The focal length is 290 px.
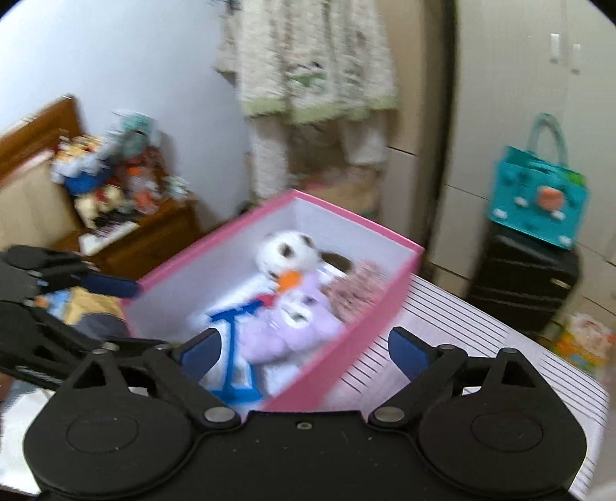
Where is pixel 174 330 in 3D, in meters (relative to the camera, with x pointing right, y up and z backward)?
(-0.167, -0.081, -0.339)

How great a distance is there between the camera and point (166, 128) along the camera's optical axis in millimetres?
1045

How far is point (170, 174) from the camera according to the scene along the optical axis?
1.171m

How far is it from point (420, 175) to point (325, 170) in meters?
0.402

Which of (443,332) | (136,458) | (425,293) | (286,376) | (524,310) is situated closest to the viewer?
(136,458)

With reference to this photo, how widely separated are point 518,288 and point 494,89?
1.961 feet

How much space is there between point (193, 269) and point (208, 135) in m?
1.122

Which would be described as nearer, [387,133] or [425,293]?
[425,293]

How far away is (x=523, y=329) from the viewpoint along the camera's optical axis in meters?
0.718

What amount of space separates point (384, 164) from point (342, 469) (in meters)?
1.226

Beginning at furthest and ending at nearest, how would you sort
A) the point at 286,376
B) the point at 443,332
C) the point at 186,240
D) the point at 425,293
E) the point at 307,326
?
the point at 186,240
the point at 425,293
the point at 443,332
the point at 286,376
the point at 307,326

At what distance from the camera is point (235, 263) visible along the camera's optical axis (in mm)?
371

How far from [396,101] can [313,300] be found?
87.8cm

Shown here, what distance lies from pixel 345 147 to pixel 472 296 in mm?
735

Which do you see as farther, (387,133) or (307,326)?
(387,133)

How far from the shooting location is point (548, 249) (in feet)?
1.937

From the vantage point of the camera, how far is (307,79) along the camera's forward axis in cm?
68.9

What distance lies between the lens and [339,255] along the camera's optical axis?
396 mm

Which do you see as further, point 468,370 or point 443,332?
point 443,332

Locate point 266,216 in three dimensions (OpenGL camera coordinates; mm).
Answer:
(-50, 67, -375)

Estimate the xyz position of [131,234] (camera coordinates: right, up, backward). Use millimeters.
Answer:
(-576, 110, -834)

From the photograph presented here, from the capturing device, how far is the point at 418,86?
0.824m

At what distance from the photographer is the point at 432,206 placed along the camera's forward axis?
1.055 m
